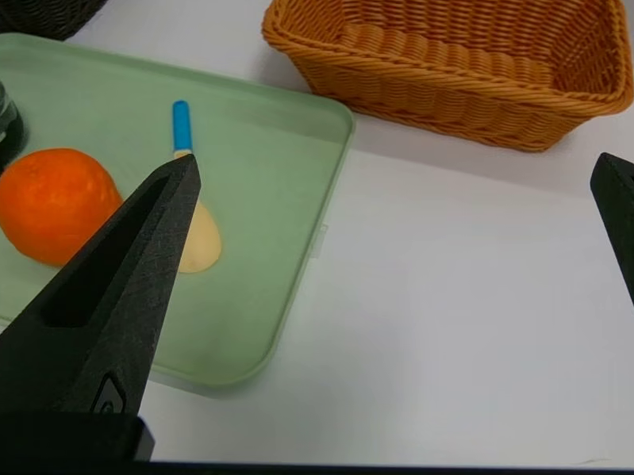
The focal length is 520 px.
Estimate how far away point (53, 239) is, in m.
0.316
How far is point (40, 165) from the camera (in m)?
0.321
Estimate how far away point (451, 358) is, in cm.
33.4
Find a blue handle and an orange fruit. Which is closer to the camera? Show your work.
Blue handle: pixel (181, 109), depth ≈ 45.0 cm
Orange fruit: pixel (57, 198), depth ≈ 31.3 cm
Depths: 31.3 < 45.0
Closer: orange fruit
